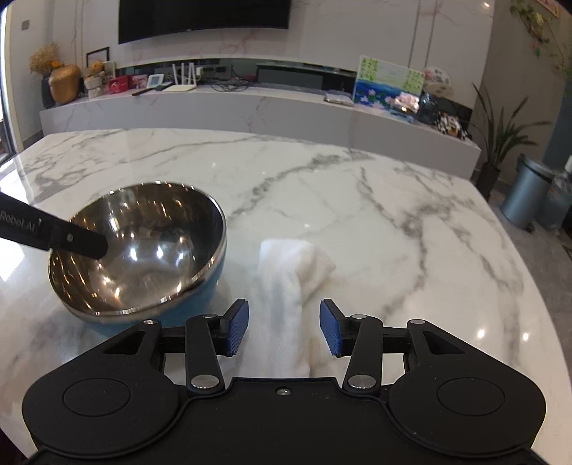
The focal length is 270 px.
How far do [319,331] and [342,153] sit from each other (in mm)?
360

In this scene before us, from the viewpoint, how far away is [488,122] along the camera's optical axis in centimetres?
114.0

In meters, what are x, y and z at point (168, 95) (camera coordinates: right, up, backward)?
(-0.681, 0.853, -1.293)

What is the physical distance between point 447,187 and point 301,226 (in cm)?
32.3

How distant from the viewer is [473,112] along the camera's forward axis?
1239 millimetres

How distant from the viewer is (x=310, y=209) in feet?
1.041

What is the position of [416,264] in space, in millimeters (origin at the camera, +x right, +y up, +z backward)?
(142, -25, -263)

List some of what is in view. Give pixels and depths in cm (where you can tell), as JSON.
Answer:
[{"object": "grey bin", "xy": [526, 193]}, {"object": "white cloth", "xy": [290, 286]}, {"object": "long marble counter", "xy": [250, 107], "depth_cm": 129.7}]

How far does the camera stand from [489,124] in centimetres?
114.0

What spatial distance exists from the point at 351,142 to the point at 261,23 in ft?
2.796

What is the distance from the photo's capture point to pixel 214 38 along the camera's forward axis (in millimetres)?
1249

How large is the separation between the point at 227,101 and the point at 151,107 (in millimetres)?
518

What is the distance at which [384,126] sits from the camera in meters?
1.229

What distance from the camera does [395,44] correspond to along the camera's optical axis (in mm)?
1114

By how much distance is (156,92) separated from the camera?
1306mm

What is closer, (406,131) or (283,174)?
(283,174)

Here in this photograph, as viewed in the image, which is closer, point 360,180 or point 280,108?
point 360,180
